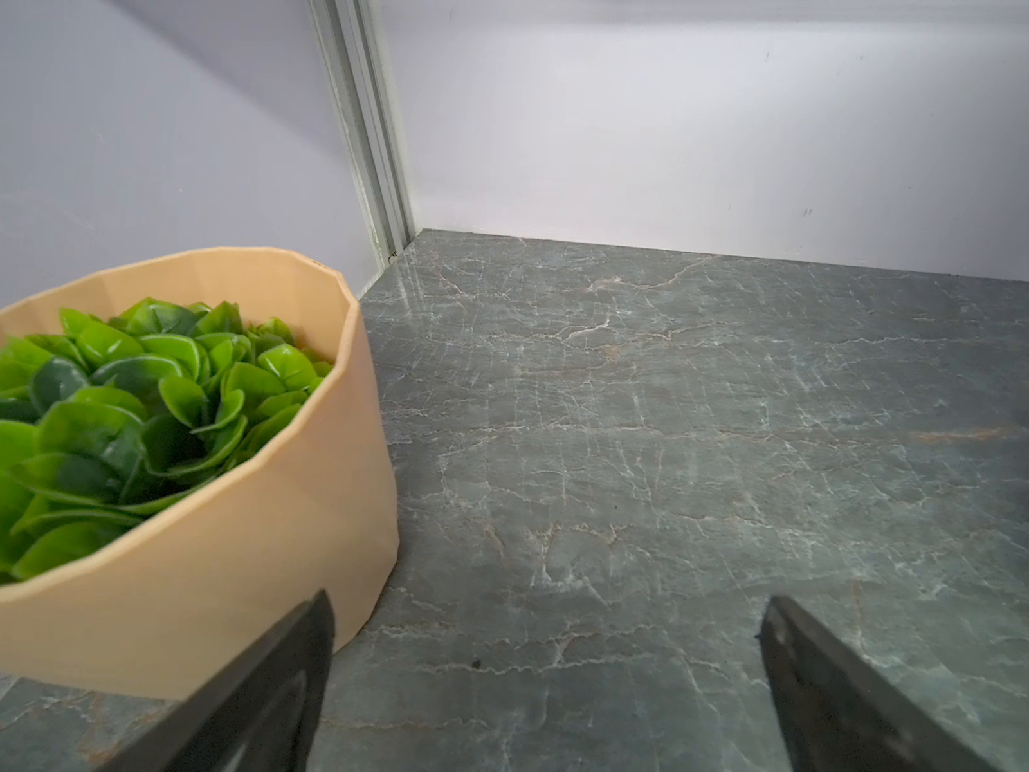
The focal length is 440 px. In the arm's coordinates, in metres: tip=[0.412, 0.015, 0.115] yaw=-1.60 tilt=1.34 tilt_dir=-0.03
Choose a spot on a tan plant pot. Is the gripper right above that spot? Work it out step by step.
Tan plant pot: at (139, 617)
Going straight down, the gripper lands at: (538, 755)
Gap right in the image ≈ -0.090 m
Gap up in the image ≈ 0.006 m
Image right, in the arm's axes = (cos(yaw), sin(yaw)) = (cos(-1.60), sin(-1.60)) = (-0.029, -1.000)
Image up, in the arm's axes = (-sin(yaw), cos(yaw)) = (1.000, -0.029)
Move = gap right · image right + gap up · image up = -0.090 · (-0.029, -1.000) + 0.006 · (1.000, -0.029) = (0.009, 0.090) m
Target = tip + move = (0.412, 0.015) + (0.009, 0.090) = (0.421, 0.105) m
Distance to move = √(0.009² + 0.090²) = 0.090 m
Lined up (within 0.02 m)? 0.090 ≥ 0.02, so no
